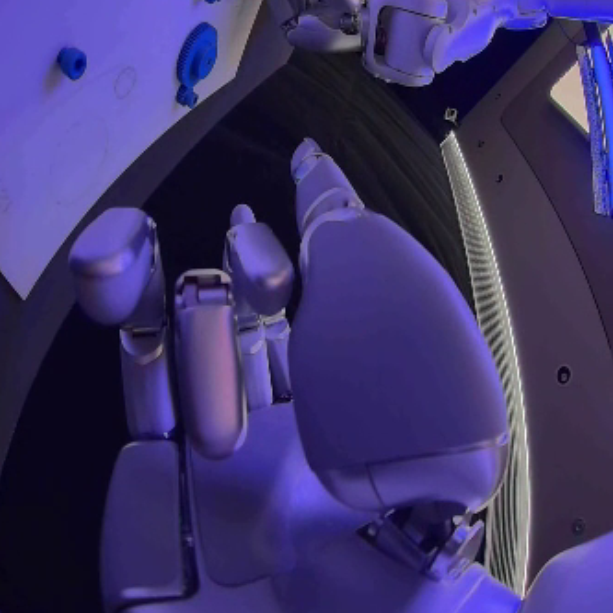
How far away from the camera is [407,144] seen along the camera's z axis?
72.51 inches

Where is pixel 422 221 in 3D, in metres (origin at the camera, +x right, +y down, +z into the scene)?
(0.714, -0.399, 1.386)

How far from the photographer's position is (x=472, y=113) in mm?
2207

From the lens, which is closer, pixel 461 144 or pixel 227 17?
pixel 227 17

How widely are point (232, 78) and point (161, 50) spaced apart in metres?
0.245

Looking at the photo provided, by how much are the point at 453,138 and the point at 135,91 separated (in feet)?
11.013

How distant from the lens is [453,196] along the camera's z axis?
212.4 centimetres

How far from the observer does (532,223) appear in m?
1.256

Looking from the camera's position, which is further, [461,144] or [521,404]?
[461,144]

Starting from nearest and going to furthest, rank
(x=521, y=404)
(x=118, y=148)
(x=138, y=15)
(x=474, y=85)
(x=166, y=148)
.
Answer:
(x=138, y=15) < (x=118, y=148) < (x=166, y=148) < (x=521, y=404) < (x=474, y=85)

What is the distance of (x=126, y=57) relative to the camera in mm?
117

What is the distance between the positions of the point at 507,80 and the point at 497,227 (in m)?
1.654

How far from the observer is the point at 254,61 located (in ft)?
1.283

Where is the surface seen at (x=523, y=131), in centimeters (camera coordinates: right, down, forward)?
(193.5, -114.5, 144.3)

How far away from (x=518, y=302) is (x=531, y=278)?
15.4cm

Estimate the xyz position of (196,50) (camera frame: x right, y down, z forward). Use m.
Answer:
(-0.114, -0.198, 0.178)

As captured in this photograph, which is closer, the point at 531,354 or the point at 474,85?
the point at 531,354

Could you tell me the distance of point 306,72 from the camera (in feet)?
4.013

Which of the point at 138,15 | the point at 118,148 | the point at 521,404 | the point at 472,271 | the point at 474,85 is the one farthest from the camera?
the point at 474,85

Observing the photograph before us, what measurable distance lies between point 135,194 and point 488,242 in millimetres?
2115

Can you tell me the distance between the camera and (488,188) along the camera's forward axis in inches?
68.43

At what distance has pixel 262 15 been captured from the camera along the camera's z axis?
28.2 cm

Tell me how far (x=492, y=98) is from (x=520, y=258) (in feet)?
6.019
